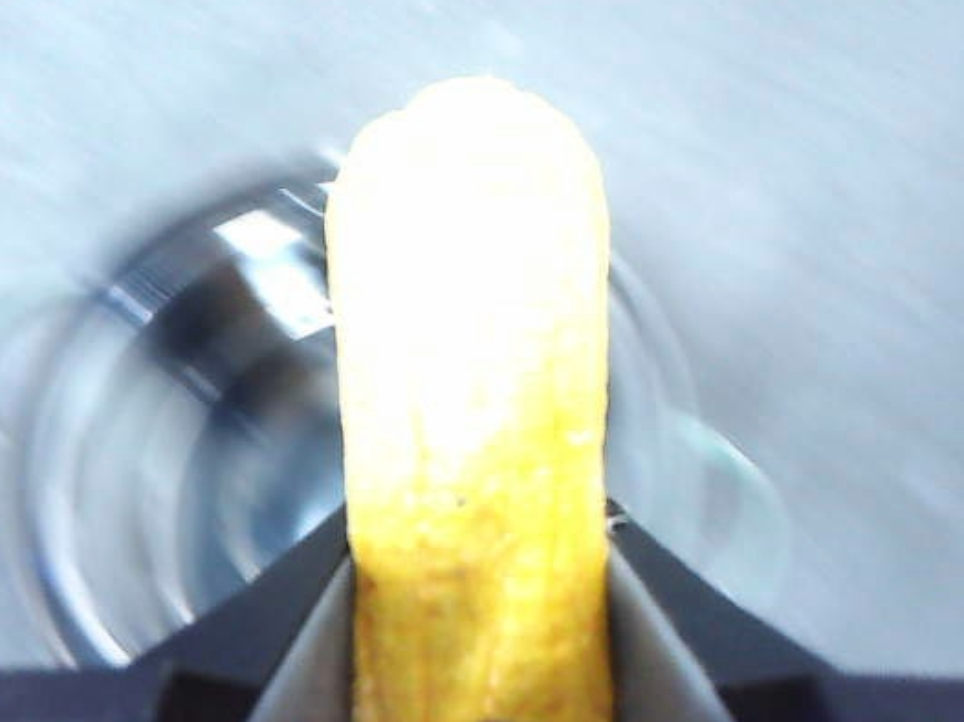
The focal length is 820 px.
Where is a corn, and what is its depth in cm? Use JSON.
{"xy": [470, 360], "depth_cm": 10.0}
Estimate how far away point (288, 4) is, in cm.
54.4
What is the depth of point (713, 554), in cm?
40.0
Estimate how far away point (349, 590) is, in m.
0.11
